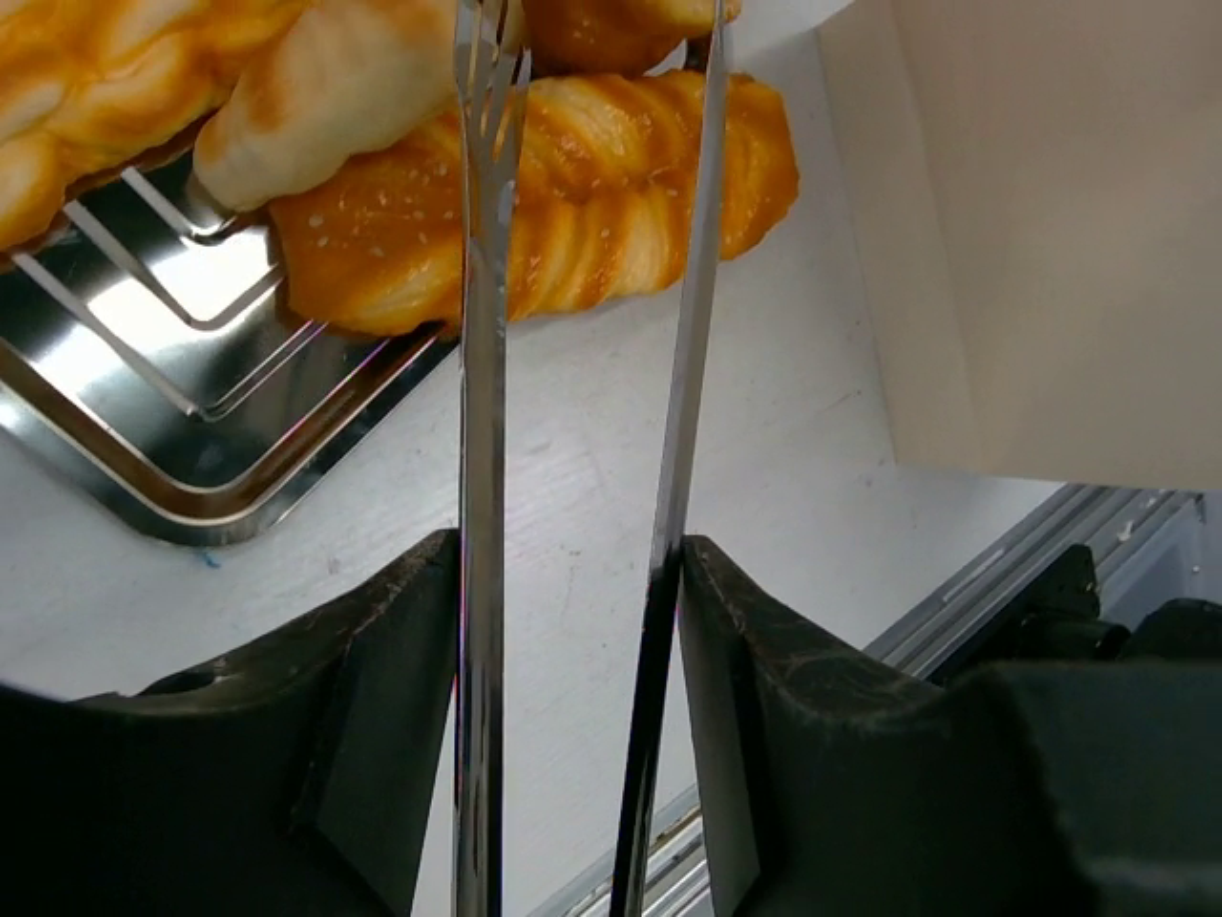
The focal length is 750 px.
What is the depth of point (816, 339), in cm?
42.9
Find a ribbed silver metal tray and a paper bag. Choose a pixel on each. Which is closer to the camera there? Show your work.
Ribbed silver metal tray: pixel (163, 381), depth ≈ 26.7 cm
Paper bag: pixel (1028, 142), depth ≈ 32.0 cm
Depths: 26.7 < 32.0
Closer to the camera: ribbed silver metal tray
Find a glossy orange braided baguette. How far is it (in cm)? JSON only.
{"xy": [371, 239], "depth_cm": 25.9}
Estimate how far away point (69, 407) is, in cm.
25.3
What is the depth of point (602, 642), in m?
0.372
